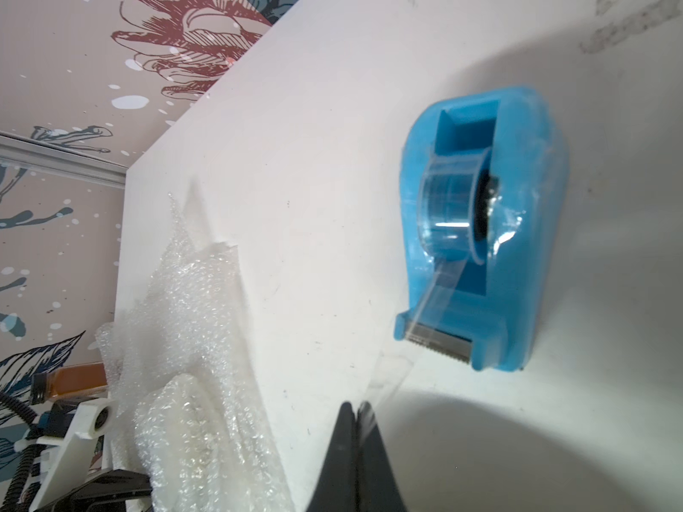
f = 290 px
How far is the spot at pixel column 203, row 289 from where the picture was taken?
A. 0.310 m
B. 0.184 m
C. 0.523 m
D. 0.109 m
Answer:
A
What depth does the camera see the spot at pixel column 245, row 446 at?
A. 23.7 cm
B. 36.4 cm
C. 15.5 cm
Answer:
A
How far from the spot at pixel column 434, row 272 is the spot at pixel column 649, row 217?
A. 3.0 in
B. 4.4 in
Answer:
A
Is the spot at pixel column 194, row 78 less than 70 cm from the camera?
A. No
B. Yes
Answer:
B
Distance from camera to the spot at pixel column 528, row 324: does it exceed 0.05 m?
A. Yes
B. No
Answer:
A
